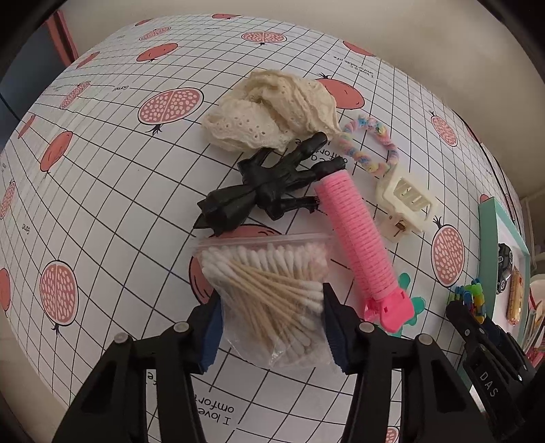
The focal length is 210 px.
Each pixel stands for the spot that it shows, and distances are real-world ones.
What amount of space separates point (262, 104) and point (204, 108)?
0.076 m

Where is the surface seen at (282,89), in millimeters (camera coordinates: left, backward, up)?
(-7, -116, 97)

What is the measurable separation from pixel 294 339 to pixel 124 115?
0.263m

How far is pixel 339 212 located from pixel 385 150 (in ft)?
0.394

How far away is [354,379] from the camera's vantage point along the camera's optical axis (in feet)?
0.397

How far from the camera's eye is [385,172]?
0.148 metres

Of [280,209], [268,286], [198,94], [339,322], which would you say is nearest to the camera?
[339,322]

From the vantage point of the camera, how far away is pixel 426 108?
22.4cm

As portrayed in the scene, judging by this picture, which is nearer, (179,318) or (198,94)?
(179,318)

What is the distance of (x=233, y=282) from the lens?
0.109 metres

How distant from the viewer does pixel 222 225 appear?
0.390ft

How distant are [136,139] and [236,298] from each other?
172 mm

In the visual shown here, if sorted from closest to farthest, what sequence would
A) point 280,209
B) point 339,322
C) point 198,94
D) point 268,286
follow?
point 339,322 < point 268,286 < point 280,209 < point 198,94

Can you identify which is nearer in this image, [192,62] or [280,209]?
[280,209]

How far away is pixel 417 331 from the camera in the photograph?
0.442 ft

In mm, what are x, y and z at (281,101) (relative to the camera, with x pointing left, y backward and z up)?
(-7, -120, 89)

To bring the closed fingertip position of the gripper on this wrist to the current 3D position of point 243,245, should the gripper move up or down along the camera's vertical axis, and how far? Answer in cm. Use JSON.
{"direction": "up", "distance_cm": 2.8}

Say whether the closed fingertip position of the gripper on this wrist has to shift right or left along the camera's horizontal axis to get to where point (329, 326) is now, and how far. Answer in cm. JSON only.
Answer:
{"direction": "right", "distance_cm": 2.8}

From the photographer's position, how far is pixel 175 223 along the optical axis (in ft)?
0.453

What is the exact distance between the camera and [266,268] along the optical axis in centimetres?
11.5

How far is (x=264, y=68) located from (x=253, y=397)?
12.78 inches

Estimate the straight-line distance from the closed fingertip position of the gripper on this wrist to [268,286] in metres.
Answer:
0.023

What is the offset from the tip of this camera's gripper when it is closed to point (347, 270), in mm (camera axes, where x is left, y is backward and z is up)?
(-55, -12, 9)

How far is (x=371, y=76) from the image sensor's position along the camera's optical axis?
0.725ft

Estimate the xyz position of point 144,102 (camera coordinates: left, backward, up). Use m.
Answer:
(0.141, -0.167, 0.146)

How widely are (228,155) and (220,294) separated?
10.7 centimetres

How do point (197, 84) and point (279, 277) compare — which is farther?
point (197, 84)
